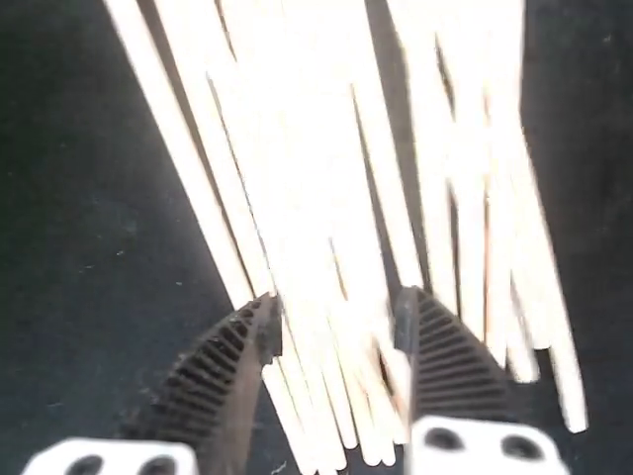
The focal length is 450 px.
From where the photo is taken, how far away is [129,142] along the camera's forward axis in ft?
0.37

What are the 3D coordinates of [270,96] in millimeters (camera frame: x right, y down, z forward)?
(-10, -32, 108)

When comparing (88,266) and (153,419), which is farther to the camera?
(88,266)

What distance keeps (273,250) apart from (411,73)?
0.06 meters

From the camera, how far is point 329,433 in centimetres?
15.1

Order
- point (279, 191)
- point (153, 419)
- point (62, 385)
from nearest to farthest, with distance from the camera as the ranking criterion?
1. point (153, 419)
2. point (279, 191)
3. point (62, 385)

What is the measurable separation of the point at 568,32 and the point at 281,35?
0.07 meters

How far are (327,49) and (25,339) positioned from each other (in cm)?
11.9

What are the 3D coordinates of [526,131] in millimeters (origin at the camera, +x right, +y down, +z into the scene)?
(53, -24, 110)

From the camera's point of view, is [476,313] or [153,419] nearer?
[153,419]

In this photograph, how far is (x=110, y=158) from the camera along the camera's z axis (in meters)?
0.11

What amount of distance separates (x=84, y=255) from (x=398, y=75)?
0.10 meters

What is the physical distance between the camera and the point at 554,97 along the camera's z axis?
0.11m

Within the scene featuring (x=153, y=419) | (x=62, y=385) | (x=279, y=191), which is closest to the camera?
(x=153, y=419)

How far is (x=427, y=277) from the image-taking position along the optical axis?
0.433ft

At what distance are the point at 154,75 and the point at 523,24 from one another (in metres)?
0.08

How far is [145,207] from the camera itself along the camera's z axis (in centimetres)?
11.9

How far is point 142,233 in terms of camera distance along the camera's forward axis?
0.12 meters

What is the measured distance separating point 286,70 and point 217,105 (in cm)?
1.8

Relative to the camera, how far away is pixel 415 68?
0.11 m

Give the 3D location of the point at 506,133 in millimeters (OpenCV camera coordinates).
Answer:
(48, -24, 111)

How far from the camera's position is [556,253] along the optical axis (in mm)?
124

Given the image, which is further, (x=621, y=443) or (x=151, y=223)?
(x=621, y=443)
